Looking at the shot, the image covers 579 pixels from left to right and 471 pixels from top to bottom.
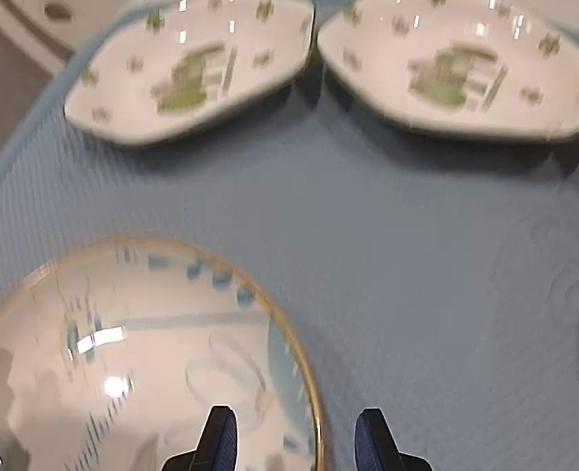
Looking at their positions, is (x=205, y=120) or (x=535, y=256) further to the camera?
(x=205, y=120)

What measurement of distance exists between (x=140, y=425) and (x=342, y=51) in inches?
9.89

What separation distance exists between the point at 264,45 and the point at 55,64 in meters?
0.312

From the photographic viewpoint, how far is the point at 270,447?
0.157 m

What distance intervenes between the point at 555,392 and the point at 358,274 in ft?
0.359

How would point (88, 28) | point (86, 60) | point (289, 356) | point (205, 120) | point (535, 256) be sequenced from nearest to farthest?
1. point (289, 356)
2. point (535, 256)
3. point (205, 120)
4. point (86, 60)
5. point (88, 28)

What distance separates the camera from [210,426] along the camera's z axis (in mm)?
102

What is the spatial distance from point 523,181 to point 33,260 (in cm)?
30.4

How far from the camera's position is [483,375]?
16.9cm

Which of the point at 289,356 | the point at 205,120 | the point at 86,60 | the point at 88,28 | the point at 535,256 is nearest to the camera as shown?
the point at 289,356

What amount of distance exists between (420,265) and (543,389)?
0.084m

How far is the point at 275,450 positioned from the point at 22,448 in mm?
137

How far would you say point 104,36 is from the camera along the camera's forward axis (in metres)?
0.398

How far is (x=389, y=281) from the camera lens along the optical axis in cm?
20.0

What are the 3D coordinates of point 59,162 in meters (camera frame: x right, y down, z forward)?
(-0.174, -0.062, 0.295)

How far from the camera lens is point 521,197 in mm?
215

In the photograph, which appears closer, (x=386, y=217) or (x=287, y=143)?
(x=386, y=217)

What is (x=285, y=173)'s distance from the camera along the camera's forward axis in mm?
246

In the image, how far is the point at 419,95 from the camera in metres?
0.262

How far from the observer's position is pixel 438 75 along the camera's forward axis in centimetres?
27.3

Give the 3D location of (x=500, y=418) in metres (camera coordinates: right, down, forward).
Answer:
(0.091, 0.075, 0.157)

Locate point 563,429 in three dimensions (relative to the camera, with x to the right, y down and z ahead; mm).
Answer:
(122, 80, 149)
